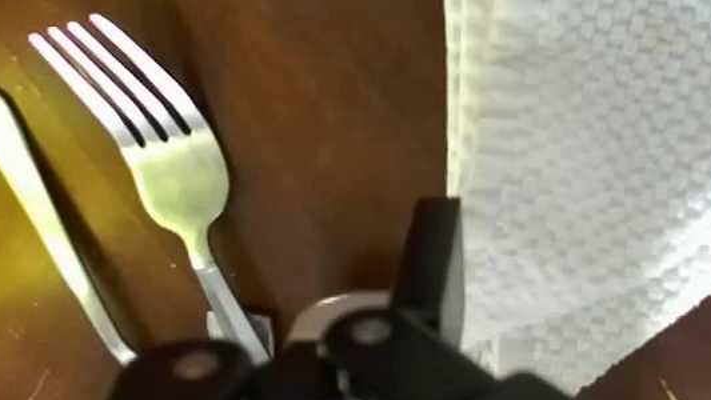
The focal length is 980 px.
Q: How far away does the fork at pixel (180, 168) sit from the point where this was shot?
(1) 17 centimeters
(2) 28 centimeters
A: 2
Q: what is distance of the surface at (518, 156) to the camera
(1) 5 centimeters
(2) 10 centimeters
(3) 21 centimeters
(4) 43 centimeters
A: 3
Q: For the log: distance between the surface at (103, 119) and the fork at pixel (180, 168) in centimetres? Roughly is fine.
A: 2 centimeters
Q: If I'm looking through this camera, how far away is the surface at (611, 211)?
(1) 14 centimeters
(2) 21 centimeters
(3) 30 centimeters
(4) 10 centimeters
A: 2
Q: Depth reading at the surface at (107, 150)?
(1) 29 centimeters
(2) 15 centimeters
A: 1
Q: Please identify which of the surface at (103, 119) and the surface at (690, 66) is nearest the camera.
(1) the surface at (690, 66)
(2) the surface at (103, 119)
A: 1
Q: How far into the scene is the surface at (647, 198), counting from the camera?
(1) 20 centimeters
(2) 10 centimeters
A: 1
